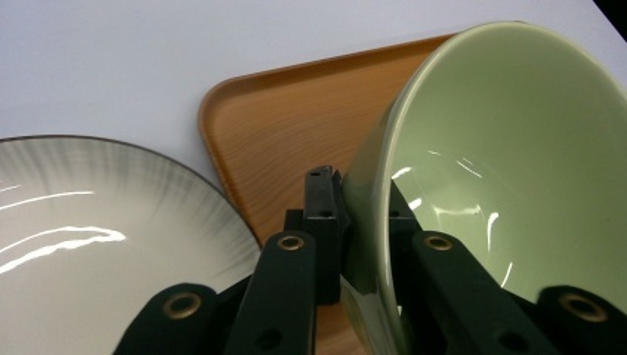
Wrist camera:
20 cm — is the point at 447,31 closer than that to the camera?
no

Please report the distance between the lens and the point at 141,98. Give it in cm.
19.2 cm.

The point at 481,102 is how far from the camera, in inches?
Maybe 5.8 in.

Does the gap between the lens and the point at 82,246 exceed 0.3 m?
no

